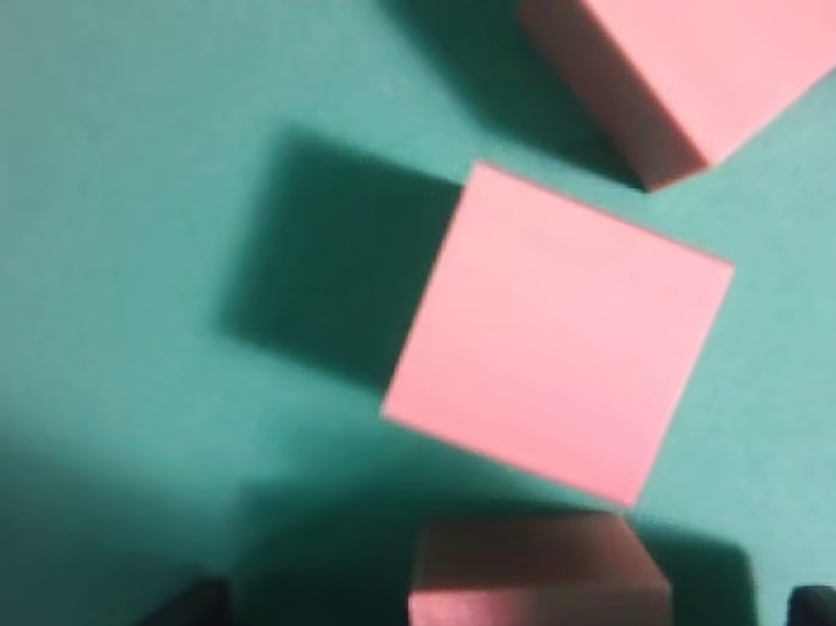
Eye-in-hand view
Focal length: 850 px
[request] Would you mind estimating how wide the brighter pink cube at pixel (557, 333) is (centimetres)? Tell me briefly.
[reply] Somewhere near 3.0cm.
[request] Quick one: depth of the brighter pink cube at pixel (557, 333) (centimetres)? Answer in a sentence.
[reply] The brighter pink cube at pixel (557, 333) sits about 9.3cm away.
